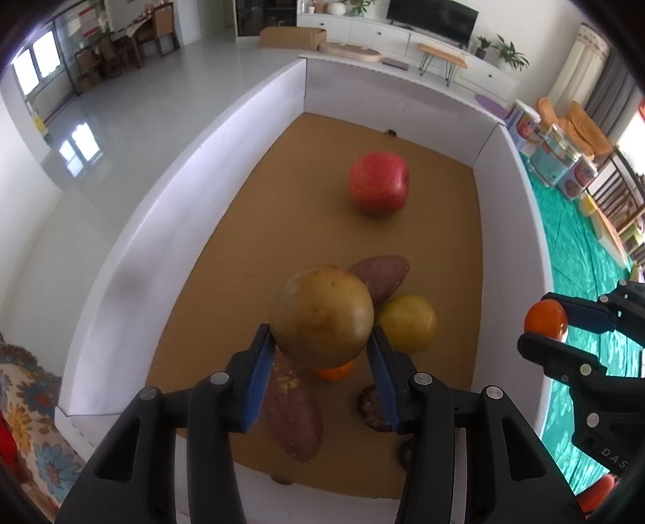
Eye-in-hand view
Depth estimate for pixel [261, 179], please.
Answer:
About 10.6 in
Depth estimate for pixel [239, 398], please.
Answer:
About 2.8 in
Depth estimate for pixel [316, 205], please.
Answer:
About 10.2 in
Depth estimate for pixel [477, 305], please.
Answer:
About 8.8 in
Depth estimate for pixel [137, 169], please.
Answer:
About 41.1 in
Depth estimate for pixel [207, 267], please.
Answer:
About 8.7 in
